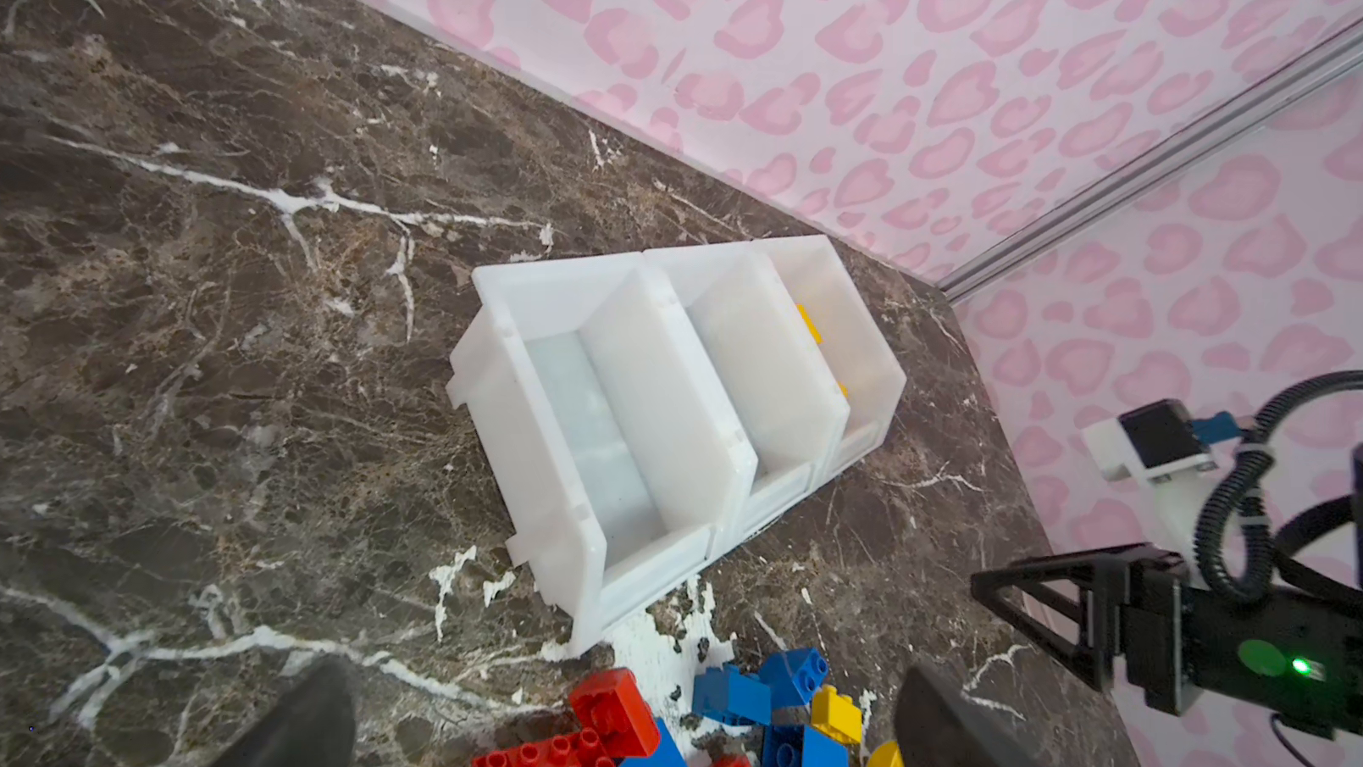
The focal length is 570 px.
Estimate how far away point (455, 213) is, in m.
0.393
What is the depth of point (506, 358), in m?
0.274
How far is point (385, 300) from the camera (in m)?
0.336
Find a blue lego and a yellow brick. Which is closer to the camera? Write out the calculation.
Blue lego: at (727, 696), depth ≈ 31.7 cm
Yellow brick: at (834, 717), depth ≈ 37.4 cm
Depths: 31.7 < 37.4
Closer: blue lego
